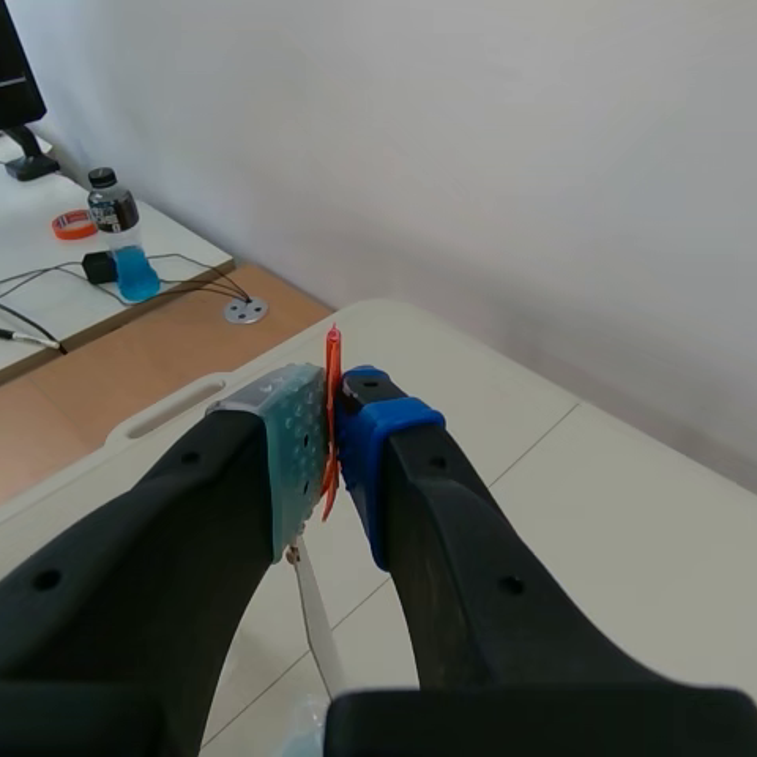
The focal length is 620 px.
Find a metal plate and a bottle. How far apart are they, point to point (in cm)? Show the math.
Metal plate: at (242, 311), depth ~ 106.8 cm
Bottle: at (111, 204), depth ~ 96.1 cm
Gap across the image ~ 24.0 cm
Depth gap = 106.8 - 96.1 = 10.7 cm
Distance = sqrt(gap across the image**2 + depth gap**2) = sqrt(24.0**2 + 10.7**2) = 26.3 cm
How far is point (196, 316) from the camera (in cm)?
105.7
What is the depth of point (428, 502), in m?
0.081
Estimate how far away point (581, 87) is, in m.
0.576
